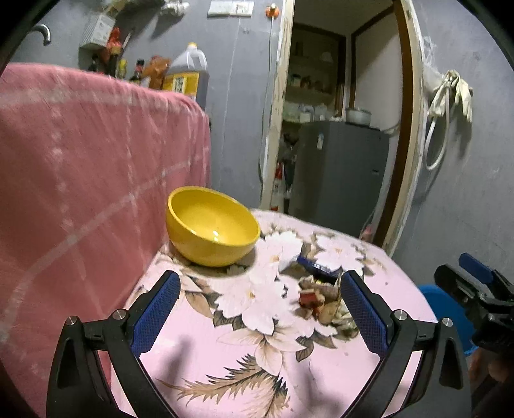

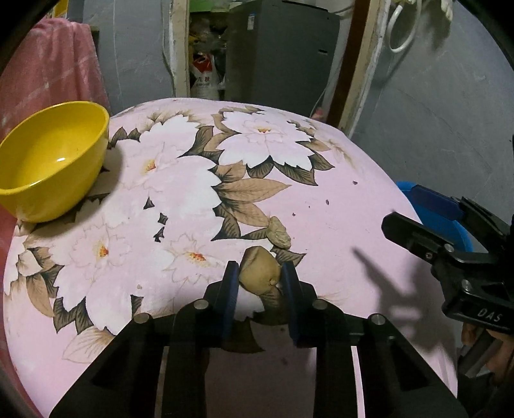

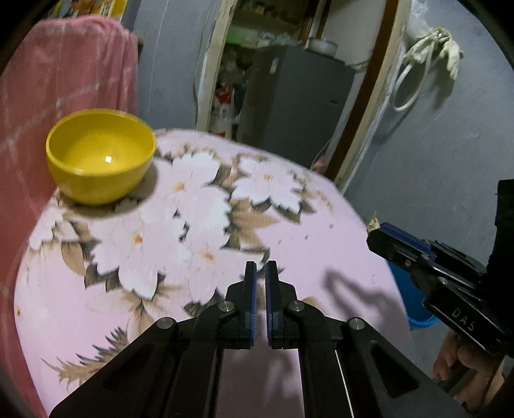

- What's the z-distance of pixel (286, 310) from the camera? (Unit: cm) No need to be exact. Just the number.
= 8
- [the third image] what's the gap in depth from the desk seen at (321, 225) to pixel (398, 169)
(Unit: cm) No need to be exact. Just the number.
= 47
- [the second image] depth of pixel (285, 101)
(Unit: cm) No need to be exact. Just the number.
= 98
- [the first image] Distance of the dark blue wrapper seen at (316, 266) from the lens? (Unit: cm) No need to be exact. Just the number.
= 25
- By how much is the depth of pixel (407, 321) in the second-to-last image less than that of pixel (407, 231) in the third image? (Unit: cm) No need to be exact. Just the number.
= 58
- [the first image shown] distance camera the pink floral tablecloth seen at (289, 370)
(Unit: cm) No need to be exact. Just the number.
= 14
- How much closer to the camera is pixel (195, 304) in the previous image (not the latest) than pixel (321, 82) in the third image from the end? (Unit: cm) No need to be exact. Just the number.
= 155
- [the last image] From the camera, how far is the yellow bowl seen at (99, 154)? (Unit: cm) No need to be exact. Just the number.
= 19
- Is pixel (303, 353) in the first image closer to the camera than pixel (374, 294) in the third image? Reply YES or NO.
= YES
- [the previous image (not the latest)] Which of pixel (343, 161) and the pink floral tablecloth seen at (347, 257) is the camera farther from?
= pixel (343, 161)
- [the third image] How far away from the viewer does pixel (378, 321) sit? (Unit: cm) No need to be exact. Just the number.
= 17
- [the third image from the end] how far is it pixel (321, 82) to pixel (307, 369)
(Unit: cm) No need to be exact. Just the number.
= 223
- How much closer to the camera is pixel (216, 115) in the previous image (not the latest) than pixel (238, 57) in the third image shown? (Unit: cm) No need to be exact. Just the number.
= 96
